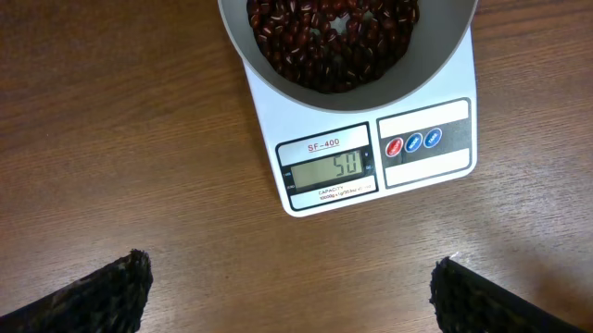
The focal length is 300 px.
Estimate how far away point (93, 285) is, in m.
0.073
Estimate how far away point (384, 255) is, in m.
0.262
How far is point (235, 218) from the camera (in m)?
0.247
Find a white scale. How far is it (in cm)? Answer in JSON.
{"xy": [350, 157], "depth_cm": 22.0}
